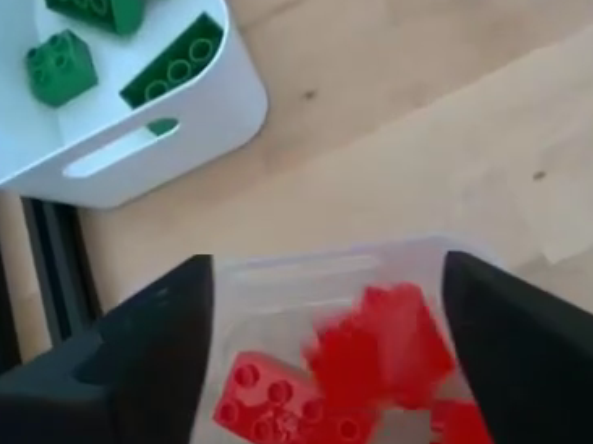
Query: If your gaze crosses the photo side to side and lands on the green brick at pixel column 59, row 64 earlier than the red block at pixel column 271, row 409, which edge is it heading toward, right or left?
Options: left | right
Result: right
Query: Is 'go left' good advice for getting the gripper to the green brick at pixel column 59, row 64, judging by the camera view?
Options: yes | no
Result: yes
